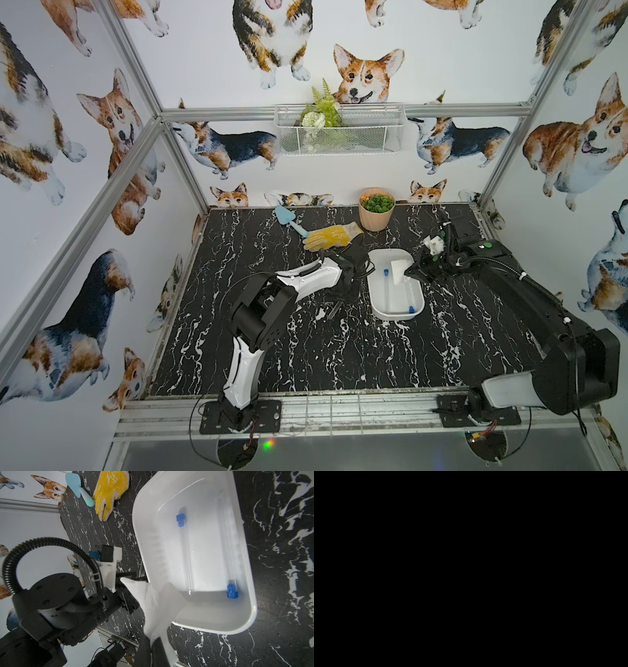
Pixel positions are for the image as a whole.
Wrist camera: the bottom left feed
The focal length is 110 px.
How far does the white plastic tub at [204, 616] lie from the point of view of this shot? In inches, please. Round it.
About 8 inches
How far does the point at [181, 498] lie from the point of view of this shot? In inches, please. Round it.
About 8 inches
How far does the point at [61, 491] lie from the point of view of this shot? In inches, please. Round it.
About 22 inches
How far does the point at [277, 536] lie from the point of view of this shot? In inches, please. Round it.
About 6 inches
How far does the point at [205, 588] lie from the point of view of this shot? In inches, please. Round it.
About 9 inches
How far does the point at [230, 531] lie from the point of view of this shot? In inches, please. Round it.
About 7 inches
